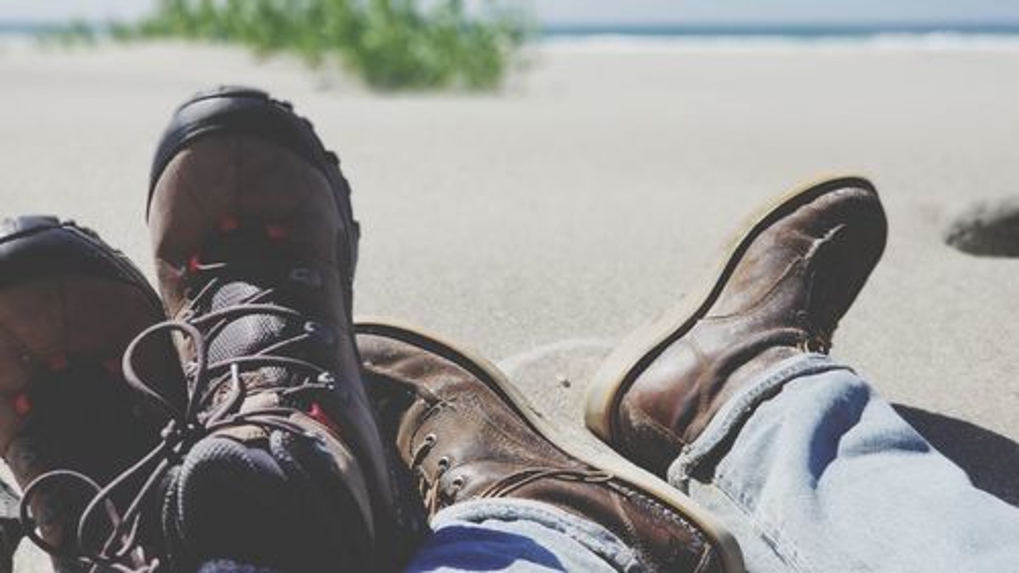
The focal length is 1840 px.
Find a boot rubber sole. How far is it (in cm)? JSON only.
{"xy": [689, 308], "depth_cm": 123.5}
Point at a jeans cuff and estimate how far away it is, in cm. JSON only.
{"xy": [744, 410], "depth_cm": 110.8}
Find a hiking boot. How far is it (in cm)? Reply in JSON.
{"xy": [265, 345], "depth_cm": 107.3}
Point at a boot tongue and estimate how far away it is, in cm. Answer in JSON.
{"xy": [251, 333], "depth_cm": 108.2}
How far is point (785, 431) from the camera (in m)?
1.060
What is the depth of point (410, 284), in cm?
145.3
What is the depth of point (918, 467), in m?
1.025
